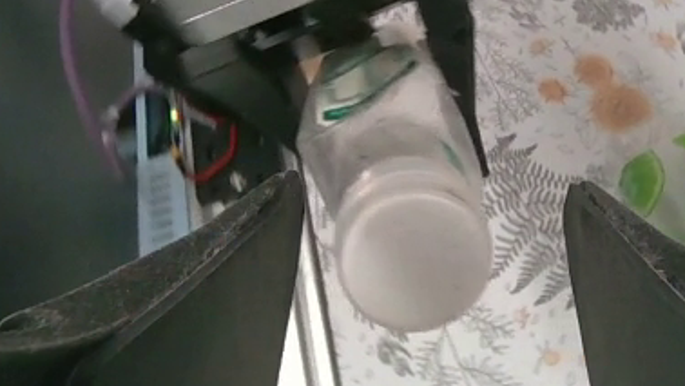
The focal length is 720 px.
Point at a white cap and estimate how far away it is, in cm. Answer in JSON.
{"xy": [414, 249], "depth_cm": 17.6}
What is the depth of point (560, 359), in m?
0.47
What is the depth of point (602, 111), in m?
0.56
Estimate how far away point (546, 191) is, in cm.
53.2
